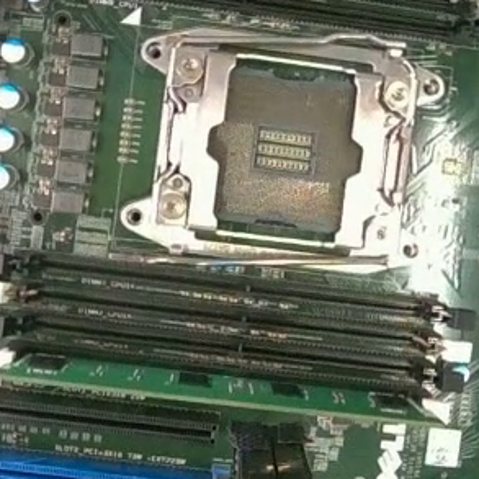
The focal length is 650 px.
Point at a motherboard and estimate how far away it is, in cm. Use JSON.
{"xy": [200, 154], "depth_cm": 21.1}
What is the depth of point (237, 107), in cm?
21.7
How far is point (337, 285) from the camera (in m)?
0.22
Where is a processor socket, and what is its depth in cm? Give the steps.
Position in the image: (288, 133)
Edges: (160, 138), (411, 154)
Span in pixels = √((411 - 160)² + (154 - 138)²) = 252 px
True span ≈ 8.4 cm
Distance = focal length · true span / span in pixels = 650 · 8.4 / 252 = 21.7 cm
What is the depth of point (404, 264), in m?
0.22
